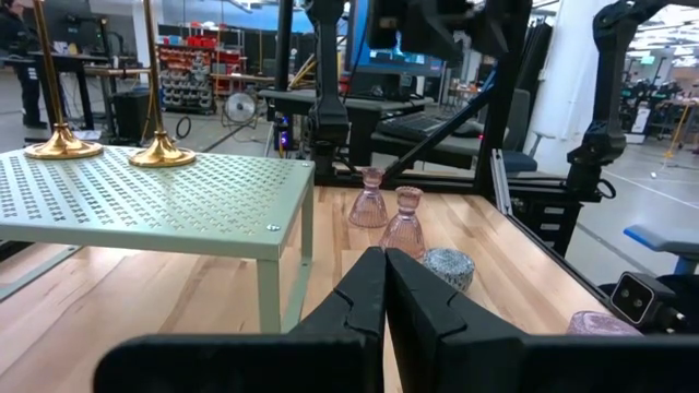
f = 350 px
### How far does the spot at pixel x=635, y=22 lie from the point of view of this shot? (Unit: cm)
64.4cm

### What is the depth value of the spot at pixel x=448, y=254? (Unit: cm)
41.0cm

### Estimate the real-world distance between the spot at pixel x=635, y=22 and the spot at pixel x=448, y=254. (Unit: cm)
61.3cm

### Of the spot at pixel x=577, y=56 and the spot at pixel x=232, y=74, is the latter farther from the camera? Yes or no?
Yes

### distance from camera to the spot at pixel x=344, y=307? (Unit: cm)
6.8cm

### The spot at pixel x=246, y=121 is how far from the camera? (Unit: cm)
361.8cm

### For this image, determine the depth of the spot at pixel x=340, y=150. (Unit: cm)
75.1cm

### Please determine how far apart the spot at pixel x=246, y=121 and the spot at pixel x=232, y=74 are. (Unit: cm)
52.1cm

